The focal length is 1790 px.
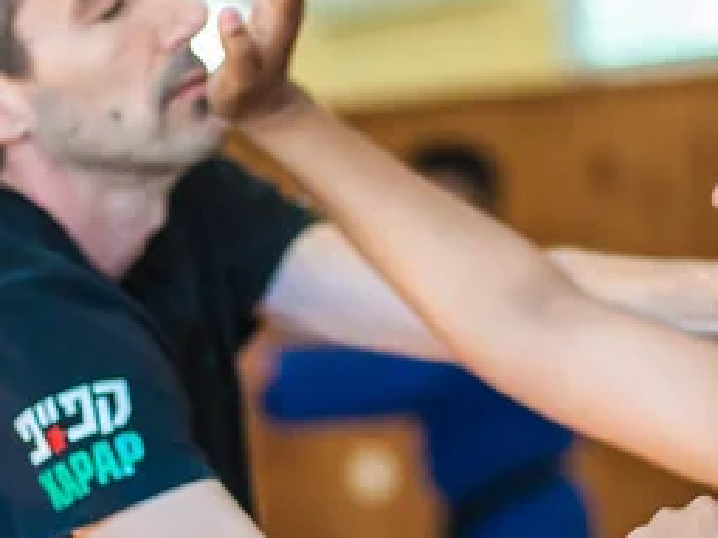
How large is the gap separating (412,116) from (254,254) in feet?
11.1

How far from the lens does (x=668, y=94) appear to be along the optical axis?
193 inches

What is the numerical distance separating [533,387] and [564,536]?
180cm

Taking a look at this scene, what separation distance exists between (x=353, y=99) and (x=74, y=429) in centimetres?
417

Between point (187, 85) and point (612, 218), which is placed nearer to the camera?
point (187, 85)

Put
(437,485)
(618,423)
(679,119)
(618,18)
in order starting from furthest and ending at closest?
(618,18)
(679,119)
(437,485)
(618,423)

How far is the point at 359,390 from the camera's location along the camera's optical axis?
11.6 ft

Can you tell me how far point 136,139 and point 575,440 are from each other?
81.6 inches

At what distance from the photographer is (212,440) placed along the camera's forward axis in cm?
173

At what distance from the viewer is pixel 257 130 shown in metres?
1.76

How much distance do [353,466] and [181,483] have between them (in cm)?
376

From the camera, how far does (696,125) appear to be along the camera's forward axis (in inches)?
192

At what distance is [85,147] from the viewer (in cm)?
173

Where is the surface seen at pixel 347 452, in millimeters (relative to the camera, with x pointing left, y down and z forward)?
(32, 527, 5160)

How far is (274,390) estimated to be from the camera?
12.0 ft

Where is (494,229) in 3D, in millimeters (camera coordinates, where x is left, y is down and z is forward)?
(-133, -39, 1758)

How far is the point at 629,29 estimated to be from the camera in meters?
5.92

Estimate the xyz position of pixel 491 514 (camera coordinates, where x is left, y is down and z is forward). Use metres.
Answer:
(-0.26, 0.48, 3.46)

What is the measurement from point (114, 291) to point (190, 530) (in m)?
0.25

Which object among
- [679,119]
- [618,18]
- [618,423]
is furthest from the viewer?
[618,18]

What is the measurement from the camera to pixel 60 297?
152 cm

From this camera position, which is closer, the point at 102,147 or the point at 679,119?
the point at 102,147

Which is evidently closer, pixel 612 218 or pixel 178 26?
pixel 178 26
